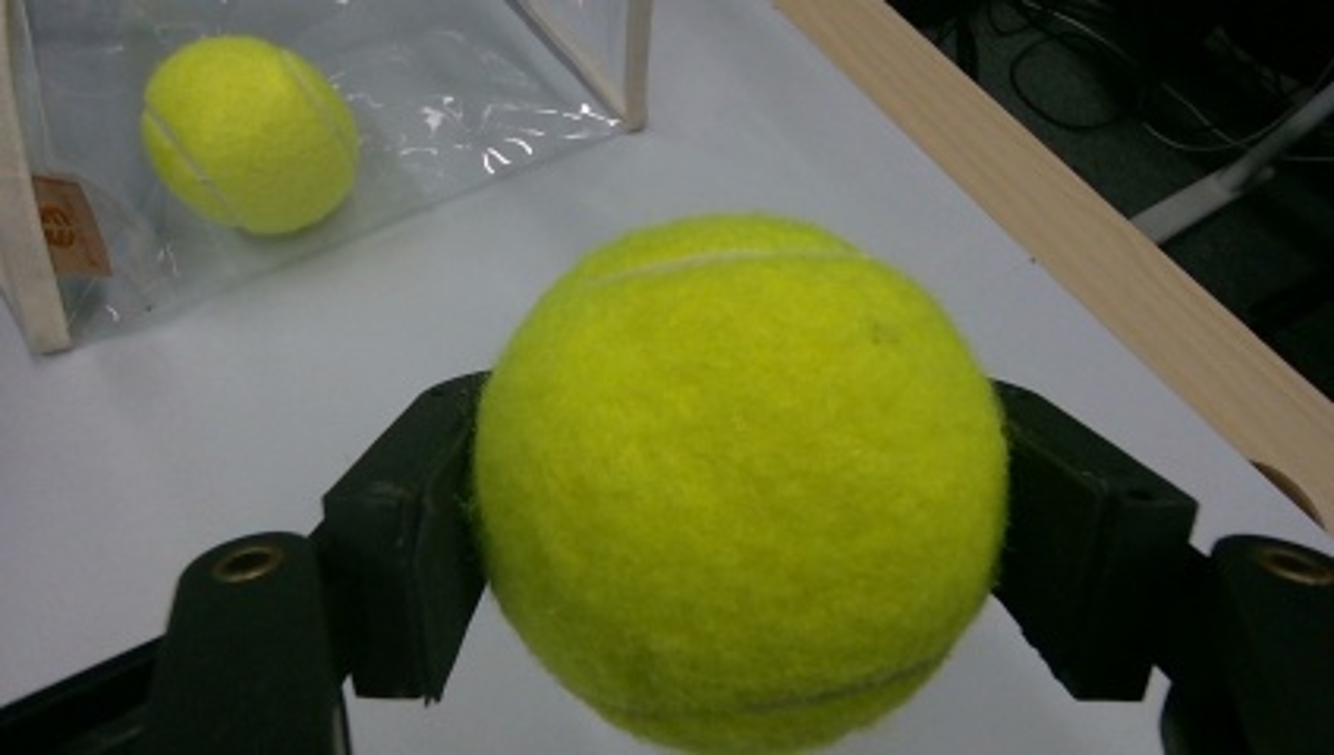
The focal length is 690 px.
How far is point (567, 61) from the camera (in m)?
0.335
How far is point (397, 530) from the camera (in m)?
0.067
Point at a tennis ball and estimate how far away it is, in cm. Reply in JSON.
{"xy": [737, 448], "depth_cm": 6.6}
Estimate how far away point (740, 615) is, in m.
0.064
